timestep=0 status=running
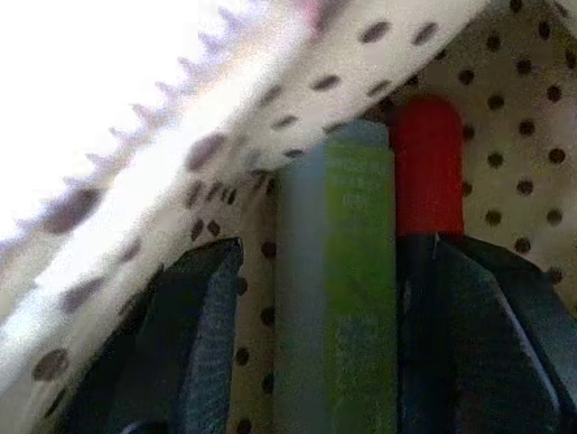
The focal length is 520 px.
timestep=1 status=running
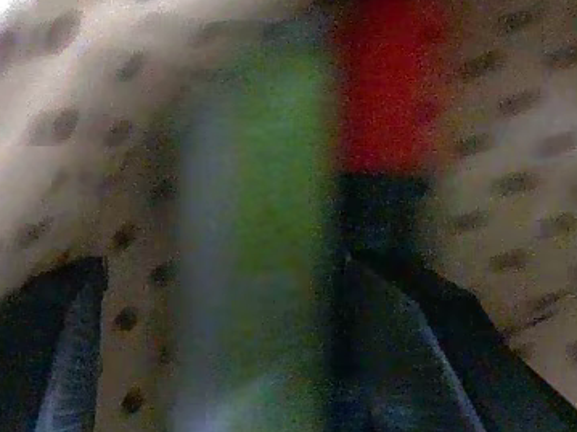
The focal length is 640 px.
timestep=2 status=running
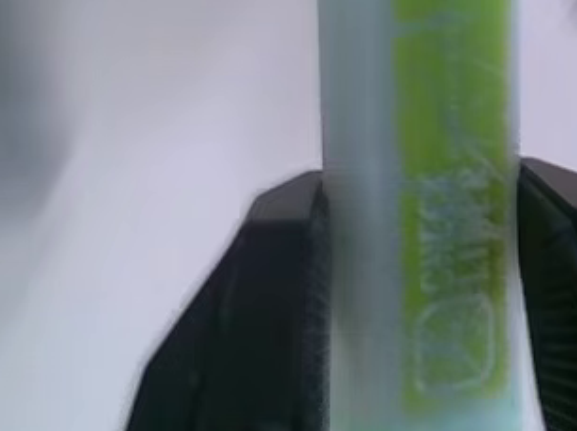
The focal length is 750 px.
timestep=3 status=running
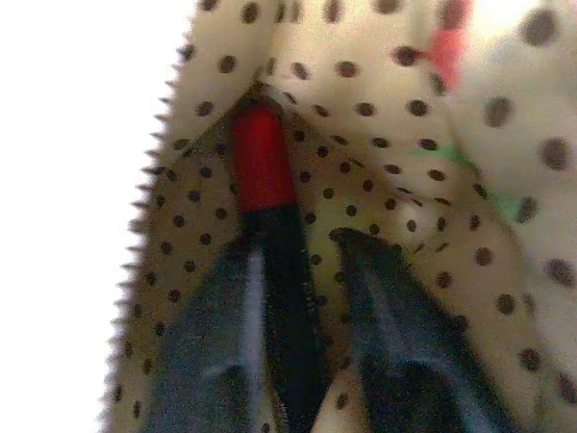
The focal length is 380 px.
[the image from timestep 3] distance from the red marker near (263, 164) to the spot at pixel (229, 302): 3.8 centimetres
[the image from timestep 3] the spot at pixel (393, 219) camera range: 10.6 centimetres
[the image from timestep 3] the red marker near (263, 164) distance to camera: 9.3 centimetres
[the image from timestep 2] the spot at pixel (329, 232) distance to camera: 9.1 centimetres
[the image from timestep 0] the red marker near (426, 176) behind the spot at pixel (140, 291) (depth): 4.4 centimetres
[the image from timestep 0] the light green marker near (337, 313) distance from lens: 10.2 centimetres
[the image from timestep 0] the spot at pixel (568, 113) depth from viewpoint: 11.8 centimetres
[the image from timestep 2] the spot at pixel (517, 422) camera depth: 9.6 centimetres
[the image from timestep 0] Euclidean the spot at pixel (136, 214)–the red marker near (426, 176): 7.1 centimetres
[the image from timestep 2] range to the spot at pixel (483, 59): 8.8 centimetres
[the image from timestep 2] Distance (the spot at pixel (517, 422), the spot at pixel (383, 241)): 3.1 centimetres
